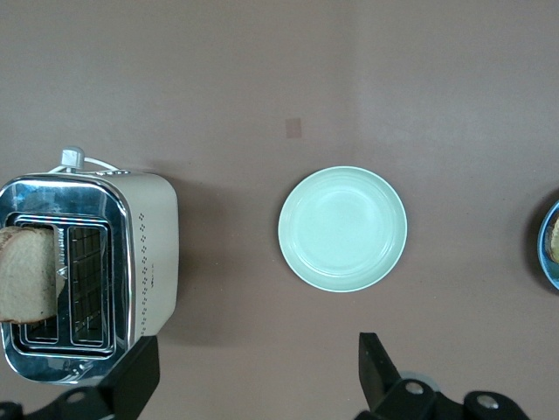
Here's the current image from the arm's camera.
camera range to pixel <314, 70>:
51.2 centimeters.
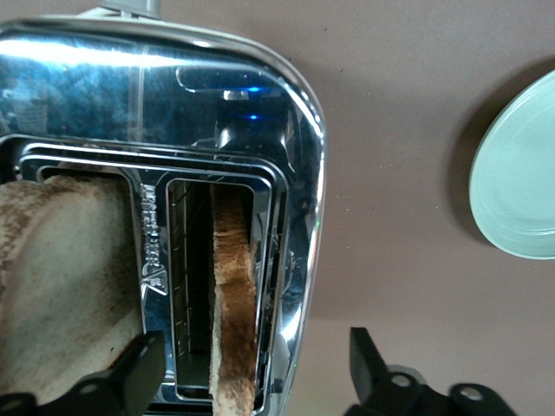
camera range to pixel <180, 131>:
12.7 centimeters.
